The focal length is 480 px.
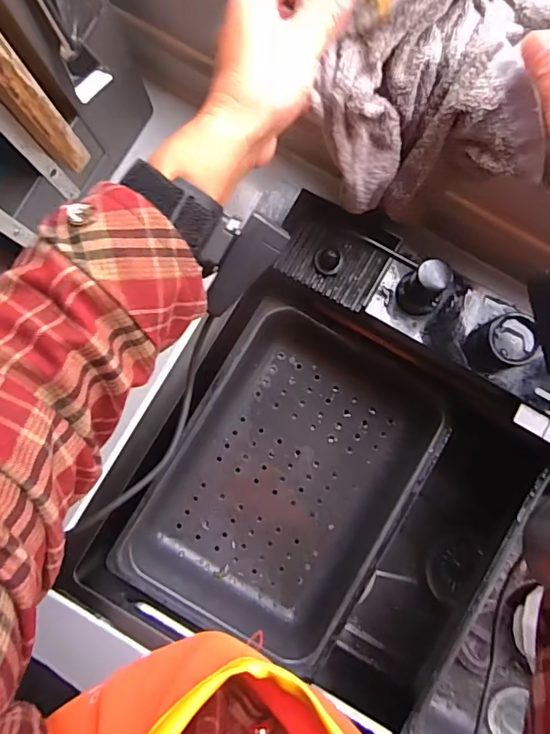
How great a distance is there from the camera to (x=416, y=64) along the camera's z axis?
1.006ft

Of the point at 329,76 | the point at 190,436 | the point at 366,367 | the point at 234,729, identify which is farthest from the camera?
the point at 366,367

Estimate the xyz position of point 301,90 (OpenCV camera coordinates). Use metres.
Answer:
(0.015, -0.154, 0.268)

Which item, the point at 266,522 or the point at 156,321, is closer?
the point at 156,321

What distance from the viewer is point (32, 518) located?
0.705ft

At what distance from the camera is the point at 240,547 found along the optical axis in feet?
1.965

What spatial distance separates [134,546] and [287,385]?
0.257m

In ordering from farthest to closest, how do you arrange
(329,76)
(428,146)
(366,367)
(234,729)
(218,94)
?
(366,367) → (428,146) → (329,76) → (218,94) → (234,729)

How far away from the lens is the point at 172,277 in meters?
0.266

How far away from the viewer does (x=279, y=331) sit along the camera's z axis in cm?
61.3

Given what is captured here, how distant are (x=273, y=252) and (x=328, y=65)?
121mm

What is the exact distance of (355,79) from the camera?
307mm

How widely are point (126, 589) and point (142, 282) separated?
0.379m

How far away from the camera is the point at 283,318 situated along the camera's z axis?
2.005 feet

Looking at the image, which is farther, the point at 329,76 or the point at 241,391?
the point at 241,391

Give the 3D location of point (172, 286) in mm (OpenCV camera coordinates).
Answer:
(-57, -45, 267)

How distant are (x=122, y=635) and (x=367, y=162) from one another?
0.472 m

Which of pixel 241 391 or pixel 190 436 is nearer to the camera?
pixel 190 436

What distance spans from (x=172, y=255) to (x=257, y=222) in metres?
0.060

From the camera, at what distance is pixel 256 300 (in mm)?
537

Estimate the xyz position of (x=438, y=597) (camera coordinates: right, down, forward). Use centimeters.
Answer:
(22.8, 32.2, 67.2)

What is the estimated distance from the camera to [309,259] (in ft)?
1.572

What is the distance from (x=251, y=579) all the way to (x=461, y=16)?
584 mm
